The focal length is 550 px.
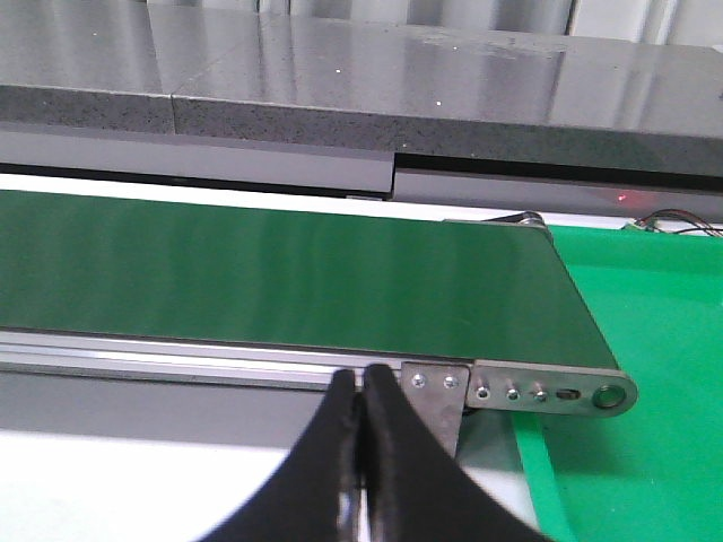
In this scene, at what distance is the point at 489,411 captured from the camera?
333mm

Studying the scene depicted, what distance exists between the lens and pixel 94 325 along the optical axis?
27.9cm

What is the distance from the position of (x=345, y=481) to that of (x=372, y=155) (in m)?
0.519

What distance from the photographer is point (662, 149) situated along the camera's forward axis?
545mm

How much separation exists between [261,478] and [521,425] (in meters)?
0.138

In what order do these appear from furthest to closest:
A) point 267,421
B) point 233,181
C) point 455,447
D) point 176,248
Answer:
point 233,181 > point 176,248 > point 267,421 > point 455,447

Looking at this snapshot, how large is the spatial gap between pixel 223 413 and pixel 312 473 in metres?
0.269

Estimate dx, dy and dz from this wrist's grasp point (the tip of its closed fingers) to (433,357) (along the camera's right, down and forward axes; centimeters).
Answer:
(3.4, 1.7, 15.9)

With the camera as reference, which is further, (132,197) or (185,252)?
(132,197)

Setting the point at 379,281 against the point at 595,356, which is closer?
the point at 595,356

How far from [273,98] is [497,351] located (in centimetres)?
37.8

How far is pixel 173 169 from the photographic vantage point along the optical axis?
1.934 feet

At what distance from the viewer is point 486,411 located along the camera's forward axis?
1.094ft

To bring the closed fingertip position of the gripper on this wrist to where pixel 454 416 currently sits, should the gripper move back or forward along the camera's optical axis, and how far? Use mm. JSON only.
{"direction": "forward", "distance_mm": 169}

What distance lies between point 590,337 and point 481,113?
0.323 meters

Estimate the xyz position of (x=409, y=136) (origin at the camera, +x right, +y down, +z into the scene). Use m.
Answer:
(0.051, -0.120, 0.548)

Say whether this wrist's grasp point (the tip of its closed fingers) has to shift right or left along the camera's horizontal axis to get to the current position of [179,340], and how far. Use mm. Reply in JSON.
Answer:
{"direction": "left", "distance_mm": 91}

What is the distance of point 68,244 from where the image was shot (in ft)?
1.123

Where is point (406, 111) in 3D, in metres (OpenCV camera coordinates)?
(0.048, -0.145, 0.550)

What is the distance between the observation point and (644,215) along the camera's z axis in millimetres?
597

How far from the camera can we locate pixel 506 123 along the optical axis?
0.538 meters

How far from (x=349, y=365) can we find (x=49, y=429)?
17.5 cm

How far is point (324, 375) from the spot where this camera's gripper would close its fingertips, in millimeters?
164

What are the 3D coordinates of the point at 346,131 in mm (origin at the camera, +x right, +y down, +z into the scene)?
(-11, -124, 547)

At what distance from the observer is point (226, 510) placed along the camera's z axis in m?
0.274

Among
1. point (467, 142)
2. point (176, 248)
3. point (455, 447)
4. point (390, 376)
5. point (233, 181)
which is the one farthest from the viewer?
point (233, 181)
